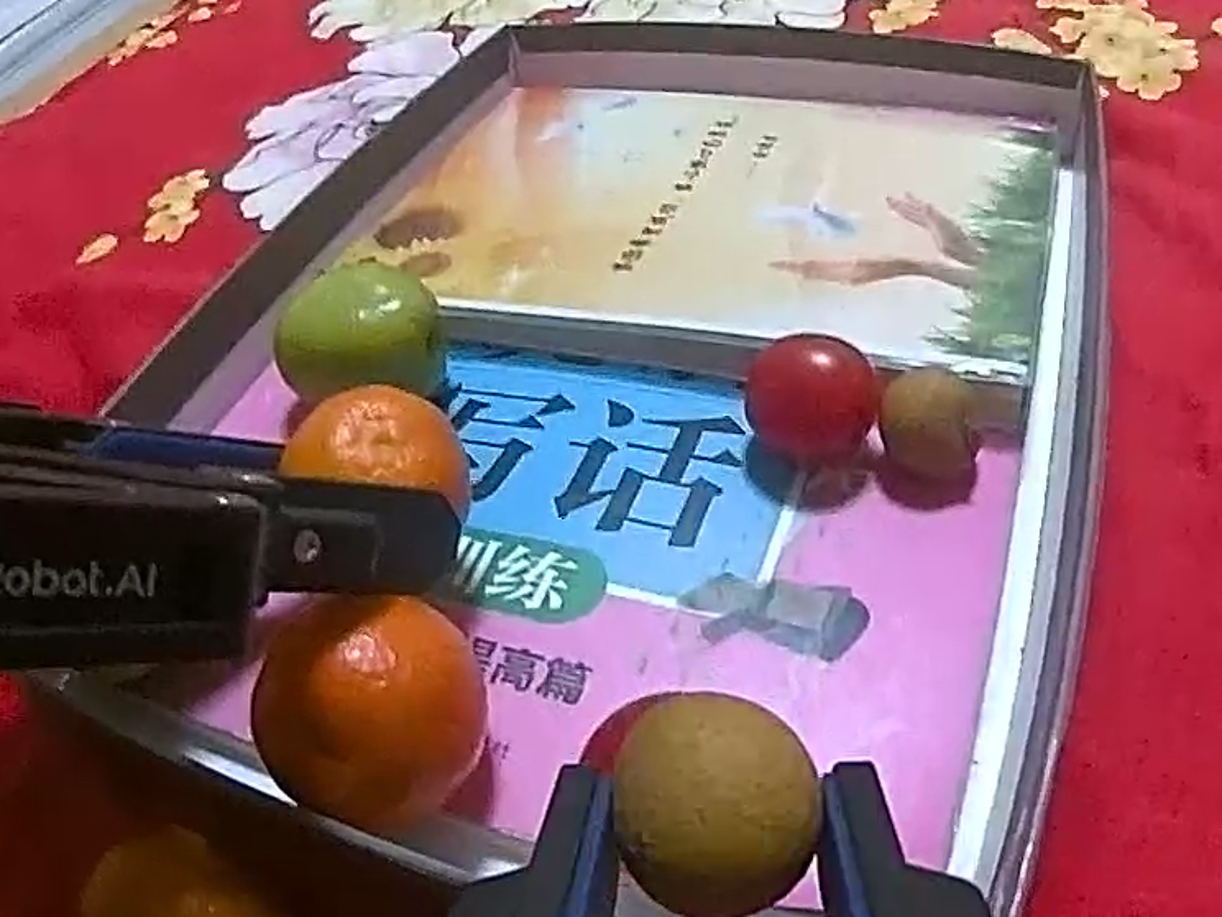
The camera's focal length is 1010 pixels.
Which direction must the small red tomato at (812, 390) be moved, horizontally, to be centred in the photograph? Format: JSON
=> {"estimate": "left"}
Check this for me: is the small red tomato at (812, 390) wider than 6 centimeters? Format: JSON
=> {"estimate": false}
